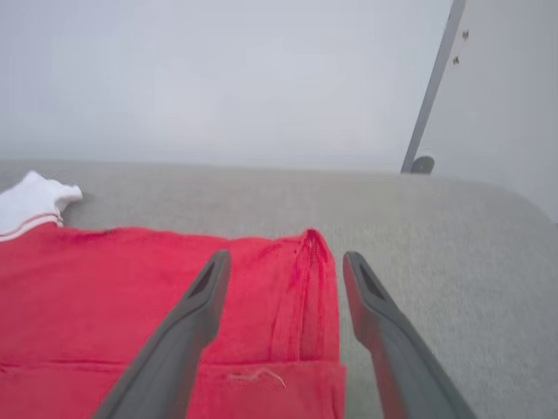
**is the hem @ x=324, y=291 behind the slanted metal pole @ x=431, y=87 depth-wise
Reply YES or NO.**
NO.

**is pixel x=468, y=291 behind pixel x=264, y=148 depth-wise
Reply YES or NO.**
NO.

**is the garment @ x=260, y=302 behind pixel x=475, y=80 depth-wise
Reply YES or NO.**
NO.

**is pixel x=18, y=308 behind pixel x=493, y=245 depth-wise
Reply YES or NO.**
NO.

